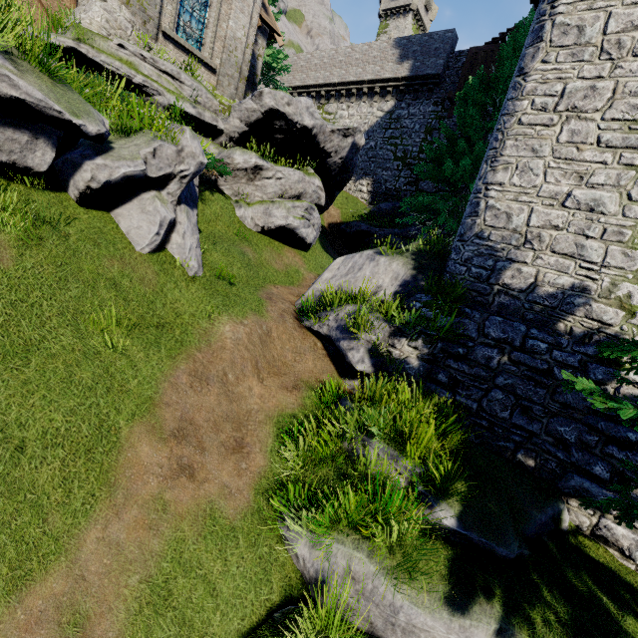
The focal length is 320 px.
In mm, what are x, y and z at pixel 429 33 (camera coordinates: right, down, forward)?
(7030, -18228, 20359)

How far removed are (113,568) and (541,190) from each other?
9.37m

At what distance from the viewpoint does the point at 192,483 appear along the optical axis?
184 inches

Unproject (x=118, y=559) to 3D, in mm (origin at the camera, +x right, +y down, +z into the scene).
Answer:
(-2307, 2765, 3664)

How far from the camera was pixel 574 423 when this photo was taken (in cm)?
588

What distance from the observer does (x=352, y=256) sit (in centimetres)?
966

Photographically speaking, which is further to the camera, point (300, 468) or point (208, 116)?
point (208, 116)

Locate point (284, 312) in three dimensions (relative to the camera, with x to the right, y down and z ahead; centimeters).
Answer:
(-93, -18, 862)

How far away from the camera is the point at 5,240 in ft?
15.5

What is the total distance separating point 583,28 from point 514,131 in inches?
77.5

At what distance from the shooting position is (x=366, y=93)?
23266 mm

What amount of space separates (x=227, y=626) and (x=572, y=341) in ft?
24.0

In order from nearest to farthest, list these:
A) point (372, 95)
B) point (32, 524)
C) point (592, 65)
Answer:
1. point (32, 524)
2. point (592, 65)
3. point (372, 95)

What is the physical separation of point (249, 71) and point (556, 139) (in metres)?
18.7

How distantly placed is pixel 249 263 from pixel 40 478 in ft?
24.1

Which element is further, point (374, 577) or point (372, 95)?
point (372, 95)

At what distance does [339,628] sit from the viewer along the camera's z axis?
3.83 meters

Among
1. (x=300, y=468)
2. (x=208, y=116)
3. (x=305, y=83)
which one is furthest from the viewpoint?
(x=305, y=83)

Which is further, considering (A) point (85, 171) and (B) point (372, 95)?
(B) point (372, 95)

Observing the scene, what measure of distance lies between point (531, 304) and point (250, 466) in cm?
646

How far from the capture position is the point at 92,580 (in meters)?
3.44

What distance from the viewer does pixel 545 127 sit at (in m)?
6.59

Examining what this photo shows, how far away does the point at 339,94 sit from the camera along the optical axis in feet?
81.7
